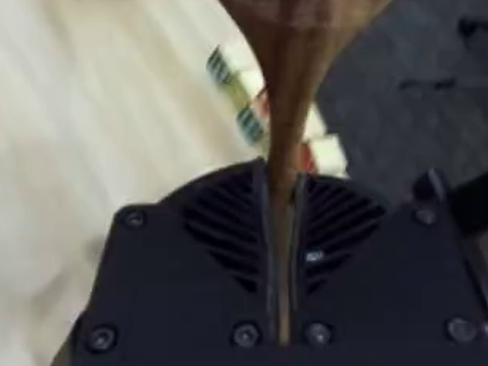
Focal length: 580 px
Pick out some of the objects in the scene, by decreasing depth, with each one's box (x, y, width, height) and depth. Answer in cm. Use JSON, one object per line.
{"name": "small white block", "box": [219, 38, 41, 33], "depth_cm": 53.4}
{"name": "small white block", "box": [238, 68, 27, 35], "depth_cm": 52.7}
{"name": "small white block", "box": [303, 106, 23, 33], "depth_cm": 50.0}
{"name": "small white block", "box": [307, 135, 40, 41], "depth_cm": 49.5}

